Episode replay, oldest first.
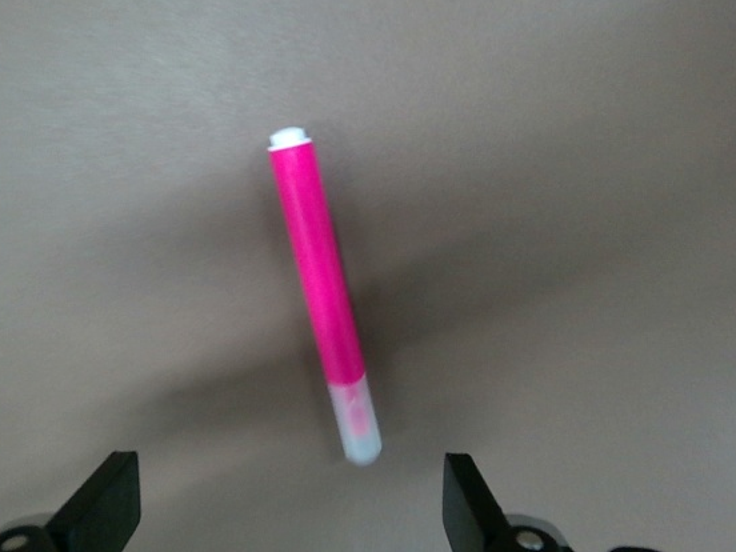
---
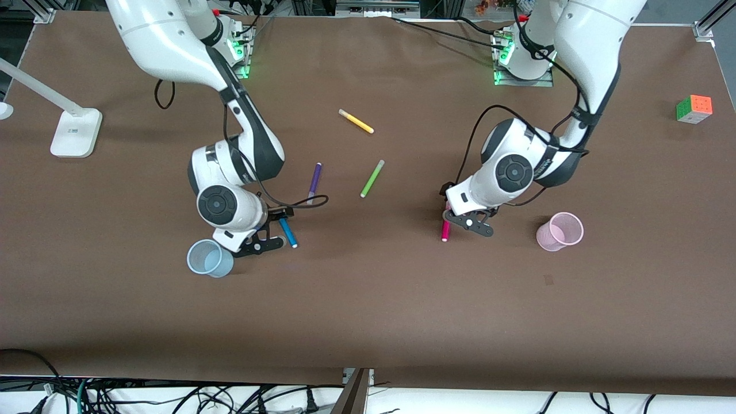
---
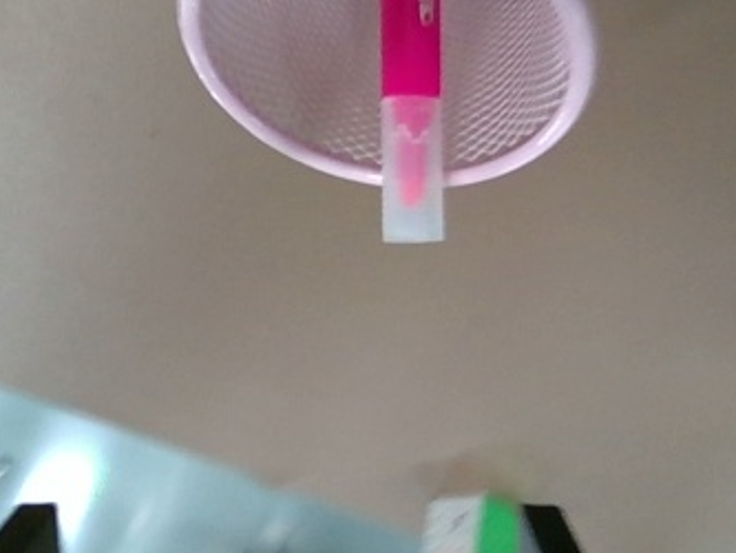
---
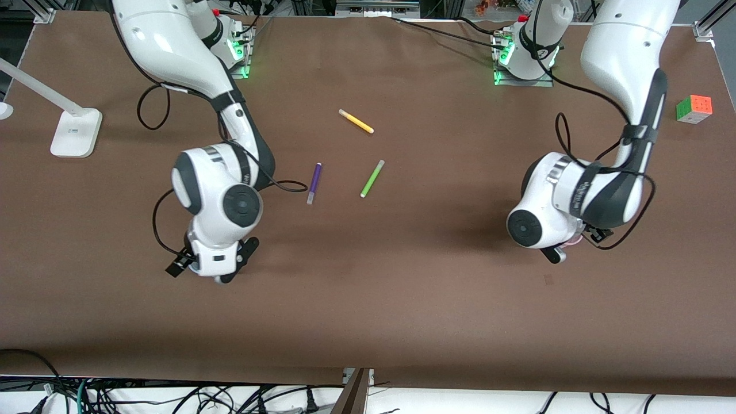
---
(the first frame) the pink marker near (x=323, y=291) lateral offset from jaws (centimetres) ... 1.0 to the right
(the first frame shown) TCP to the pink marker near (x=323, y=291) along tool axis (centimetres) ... 1.8
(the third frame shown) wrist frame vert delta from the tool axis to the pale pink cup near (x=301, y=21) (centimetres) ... 10.3 up
